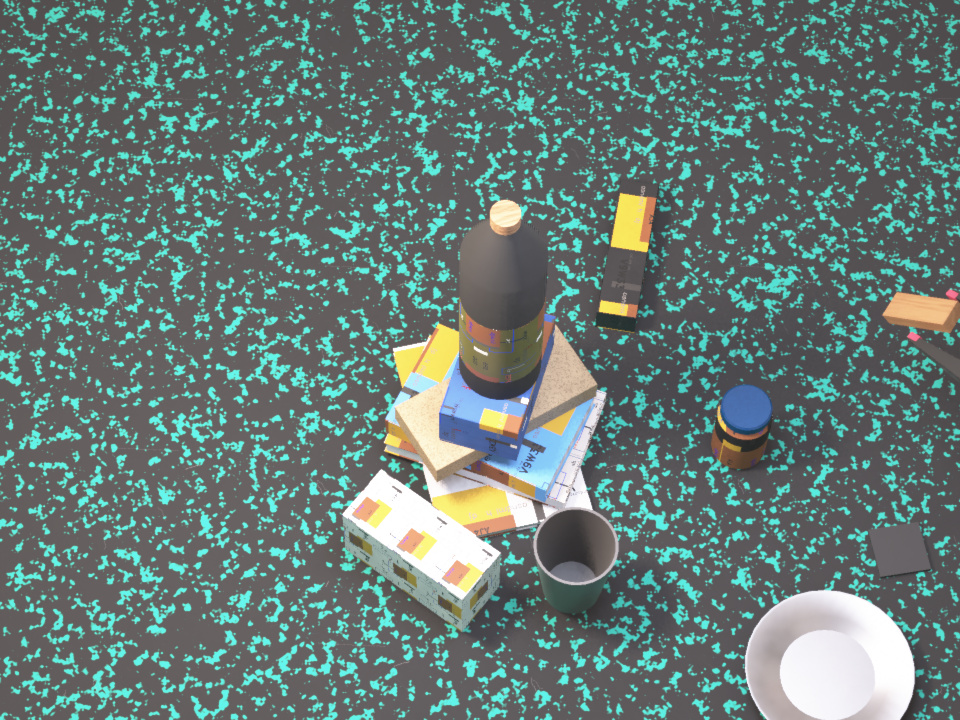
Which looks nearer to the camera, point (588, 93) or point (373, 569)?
point (373, 569)

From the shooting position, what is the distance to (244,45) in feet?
10.32

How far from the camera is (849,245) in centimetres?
302.6

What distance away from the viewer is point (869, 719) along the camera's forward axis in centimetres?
274.3

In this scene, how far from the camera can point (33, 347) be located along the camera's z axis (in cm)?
295.1

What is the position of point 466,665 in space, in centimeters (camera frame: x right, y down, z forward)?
(-1.4, 32.8, 277.8)

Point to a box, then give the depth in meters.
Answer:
[627, 256], 2.974 meters

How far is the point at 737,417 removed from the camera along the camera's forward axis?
2807 mm

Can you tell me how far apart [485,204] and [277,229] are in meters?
0.25

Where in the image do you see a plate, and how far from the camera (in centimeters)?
(829, 660), 278.1 centimeters

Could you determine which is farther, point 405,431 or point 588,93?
point 588,93

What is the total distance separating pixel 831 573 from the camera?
2.83m

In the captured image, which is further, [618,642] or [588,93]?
[588,93]

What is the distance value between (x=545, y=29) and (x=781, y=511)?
0.69 metres

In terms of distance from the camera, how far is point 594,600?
2.79 meters

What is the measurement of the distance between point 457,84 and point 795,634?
2.626 ft

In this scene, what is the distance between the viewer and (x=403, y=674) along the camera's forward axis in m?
2.77

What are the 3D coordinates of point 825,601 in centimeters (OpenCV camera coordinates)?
(37.4, 26.1, 279.8)

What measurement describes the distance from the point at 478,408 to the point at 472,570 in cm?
17.1
